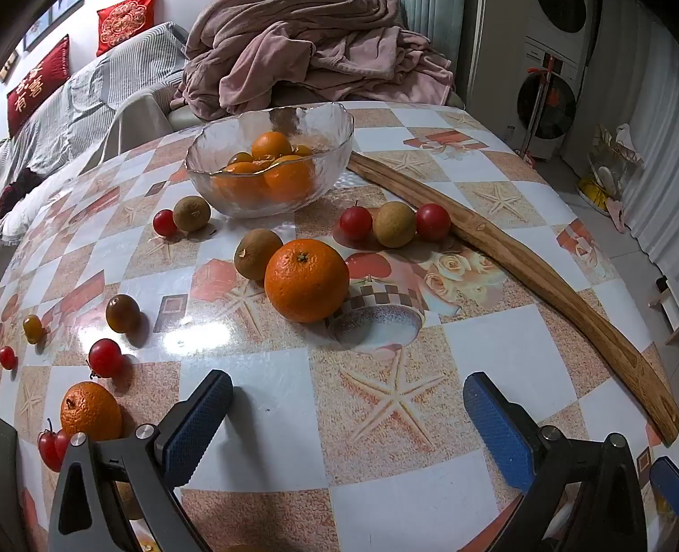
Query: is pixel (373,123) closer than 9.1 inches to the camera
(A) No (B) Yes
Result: A
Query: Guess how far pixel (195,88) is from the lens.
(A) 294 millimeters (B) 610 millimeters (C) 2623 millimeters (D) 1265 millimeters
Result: B
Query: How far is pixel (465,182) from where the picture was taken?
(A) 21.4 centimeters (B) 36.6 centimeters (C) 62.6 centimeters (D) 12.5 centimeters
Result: A
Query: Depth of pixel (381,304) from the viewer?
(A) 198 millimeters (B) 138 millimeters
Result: B
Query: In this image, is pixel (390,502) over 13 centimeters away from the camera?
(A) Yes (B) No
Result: B
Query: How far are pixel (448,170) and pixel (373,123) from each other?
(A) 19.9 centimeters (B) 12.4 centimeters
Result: B
